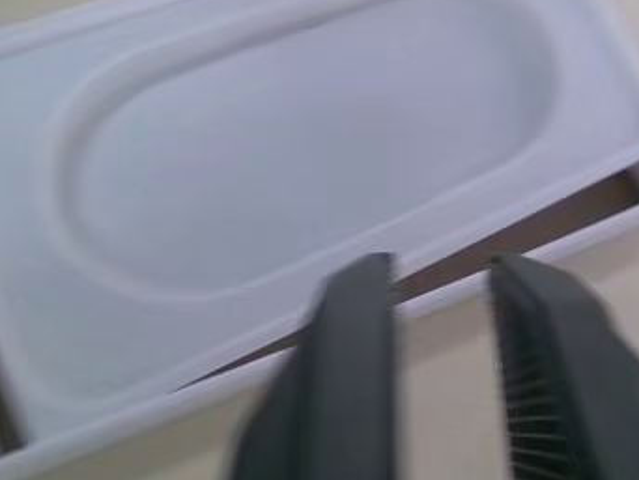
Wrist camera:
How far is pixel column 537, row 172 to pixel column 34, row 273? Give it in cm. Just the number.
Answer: 11.1
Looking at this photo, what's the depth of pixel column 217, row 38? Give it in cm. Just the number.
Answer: 17.5
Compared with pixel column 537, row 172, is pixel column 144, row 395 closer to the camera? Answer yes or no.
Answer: Yes
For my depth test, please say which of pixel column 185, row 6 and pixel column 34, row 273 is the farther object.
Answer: pixel column 185, row 6
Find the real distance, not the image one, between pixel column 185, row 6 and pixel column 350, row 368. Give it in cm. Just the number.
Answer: 13.4
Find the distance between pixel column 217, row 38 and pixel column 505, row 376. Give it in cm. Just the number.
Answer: 12.0
